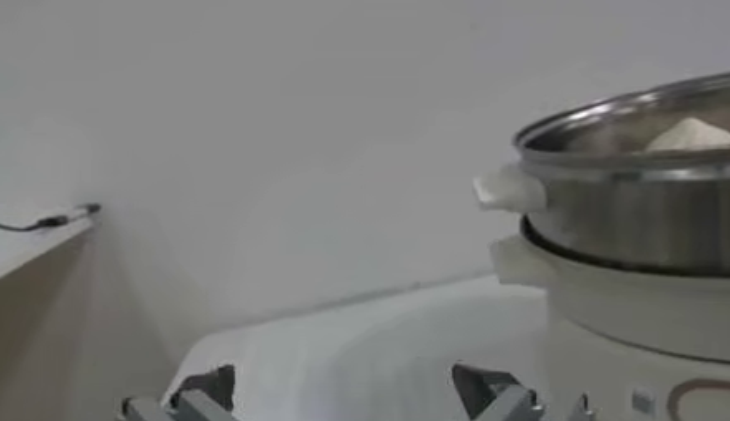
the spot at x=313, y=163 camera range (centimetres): 71.8
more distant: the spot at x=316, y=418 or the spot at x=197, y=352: spot at x=197, y=352
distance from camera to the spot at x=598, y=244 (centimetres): 35.8
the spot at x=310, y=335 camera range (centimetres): 68.5
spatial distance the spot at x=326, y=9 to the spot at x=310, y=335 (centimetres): 40.5
